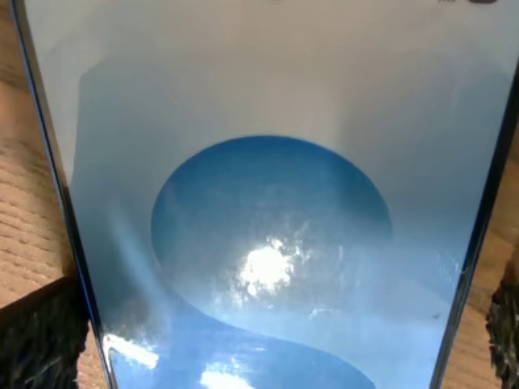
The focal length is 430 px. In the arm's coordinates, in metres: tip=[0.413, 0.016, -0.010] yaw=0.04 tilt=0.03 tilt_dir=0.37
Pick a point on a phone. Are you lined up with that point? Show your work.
Phone: at (278, 83)
Going straight down, the gripper lands at: (287, 303)
Offset right in the image ≈ -0.002 m
Offset up in the image ≈ 0.052 m
Image right, in the arm's axes = (cos(yaw), sin(yaw)) = (cos(0.04), sin(0.04)) = (0.999, 0.040)
Image up, in the arm's axes = (-sin(yaw), cos(yaw)) = (-0.040, 0.999)
Move = offset right × image right + offset up × image up = -0.002 × (0.999, 0.040) + 0.052 × (-0.040, 0.999) = (-0.004, 0.052) m
Target = tip + move = (0.413, 0.016) + (-0.004, 0.052) = (0.409, 0.068) m
Distance to move = √((-0.004)² + 0.052²) = 0.052 m
Lined up (within 0.02 m)? 0.052 ≥ 0.02, so no
